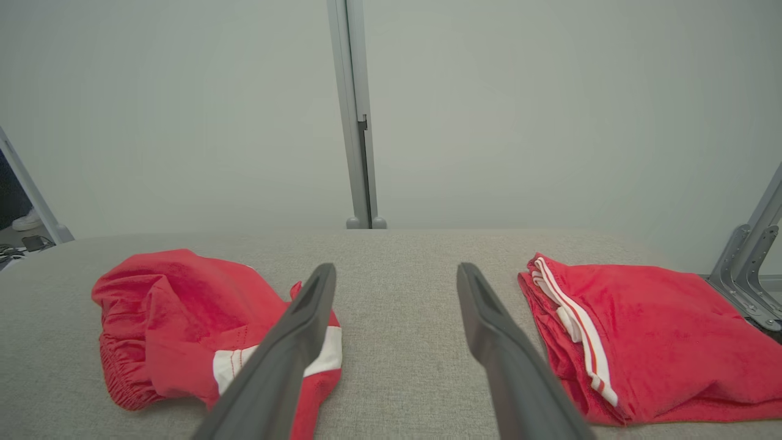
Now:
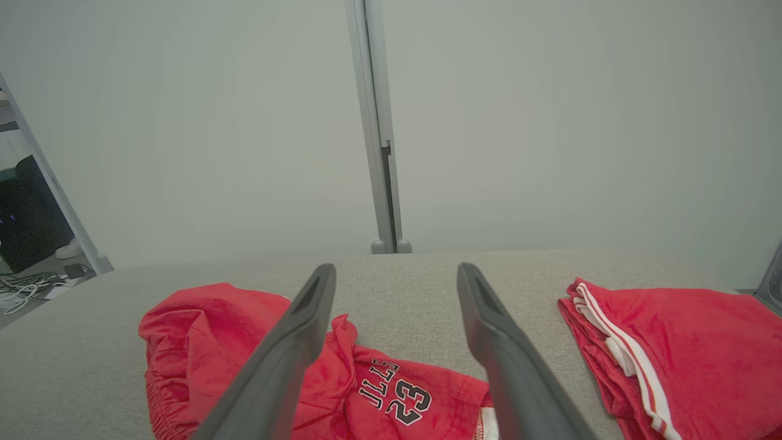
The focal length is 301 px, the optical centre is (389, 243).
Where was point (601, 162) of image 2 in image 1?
[572, 147]
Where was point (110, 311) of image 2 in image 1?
[68, 280]
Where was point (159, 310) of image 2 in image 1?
[114, 275]
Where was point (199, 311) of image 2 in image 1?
[158, 276]
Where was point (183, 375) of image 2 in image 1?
[139, 337]
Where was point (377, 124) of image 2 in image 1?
[354, 97]
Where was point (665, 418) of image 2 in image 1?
[604, 379]
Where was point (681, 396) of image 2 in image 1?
[621, 360]
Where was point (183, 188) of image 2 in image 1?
[148, 157]
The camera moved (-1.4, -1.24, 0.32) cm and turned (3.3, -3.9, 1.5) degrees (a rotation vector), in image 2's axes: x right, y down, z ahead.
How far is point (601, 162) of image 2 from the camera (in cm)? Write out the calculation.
In image 1: (572, 147)
Lens distortion: small
With the camera's turn undone = (572, 147) rotated by (-3.3, 3.9, -1.5) degrees = (595, 157)
Parallax in x = 595 − 601 = -6 px, too small to triangulate
Depth ≈ 67.9 cm
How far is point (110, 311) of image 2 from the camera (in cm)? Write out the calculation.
In image 1: (68, 280)
Lens distortion: too large to triangulate
Depth ≈ 42.7 cm
